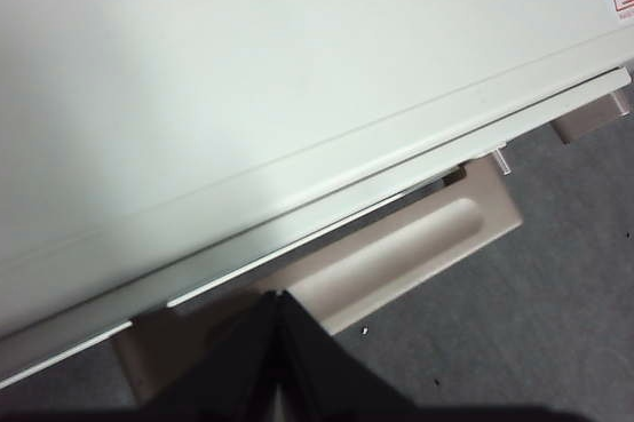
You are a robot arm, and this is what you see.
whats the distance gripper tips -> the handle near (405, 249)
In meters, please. My estimate: 0.050 m.
